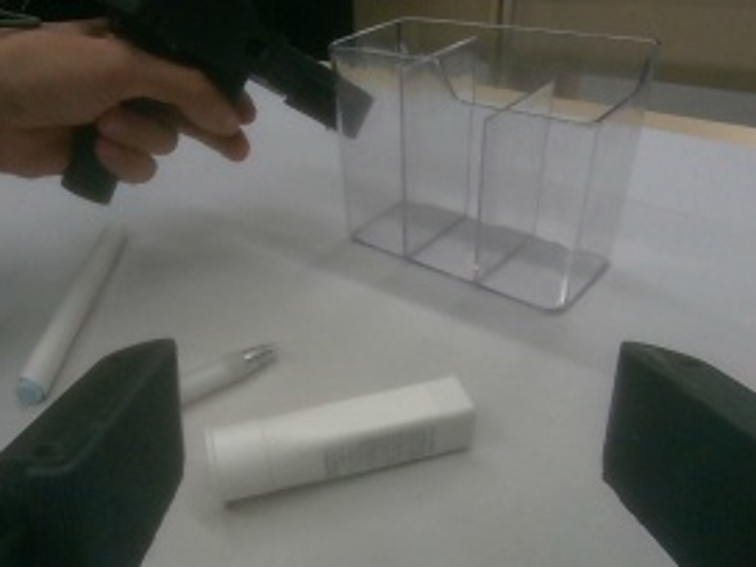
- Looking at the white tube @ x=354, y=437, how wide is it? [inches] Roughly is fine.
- 1 inch
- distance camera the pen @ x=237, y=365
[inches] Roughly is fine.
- 10 inches
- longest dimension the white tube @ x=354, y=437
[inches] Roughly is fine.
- 3 inches
